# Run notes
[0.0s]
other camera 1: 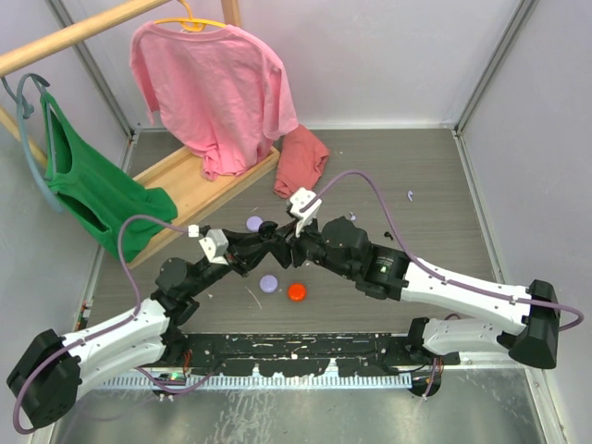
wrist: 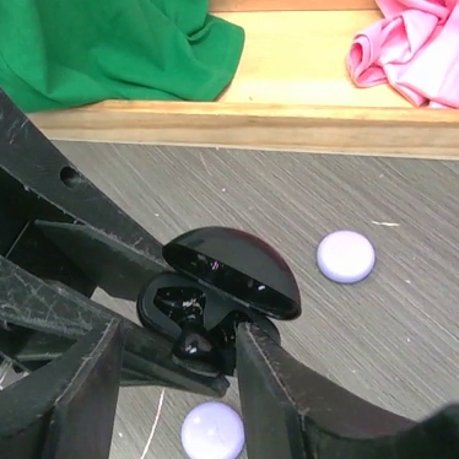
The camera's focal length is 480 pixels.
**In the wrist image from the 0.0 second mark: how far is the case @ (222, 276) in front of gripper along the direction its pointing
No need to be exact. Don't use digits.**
one centimetre

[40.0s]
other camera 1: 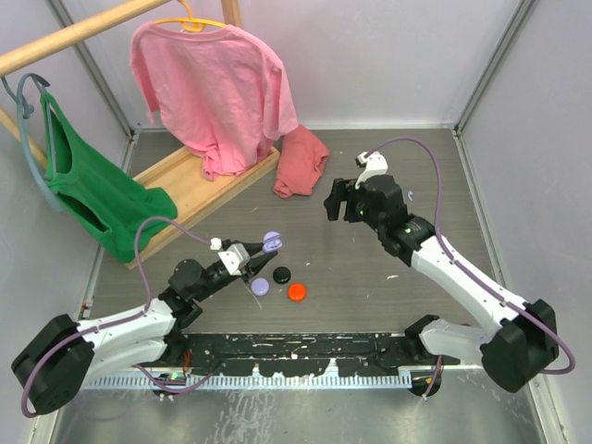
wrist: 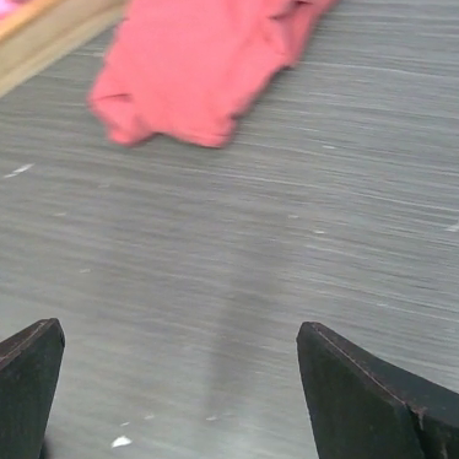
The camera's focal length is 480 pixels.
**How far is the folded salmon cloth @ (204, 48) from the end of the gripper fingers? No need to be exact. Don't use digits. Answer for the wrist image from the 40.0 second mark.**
twenty-seven centimetres

